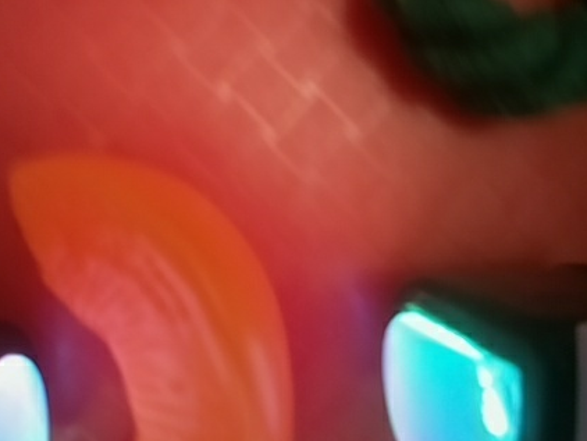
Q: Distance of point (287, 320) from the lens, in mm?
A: About 65 mm
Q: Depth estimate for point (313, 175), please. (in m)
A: About 0.063 m
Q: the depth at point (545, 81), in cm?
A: About 6.1 cm
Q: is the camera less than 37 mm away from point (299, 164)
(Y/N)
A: N
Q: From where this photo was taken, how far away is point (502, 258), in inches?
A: About 2.8 in
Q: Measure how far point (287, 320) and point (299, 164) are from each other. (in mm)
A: About 21 mm
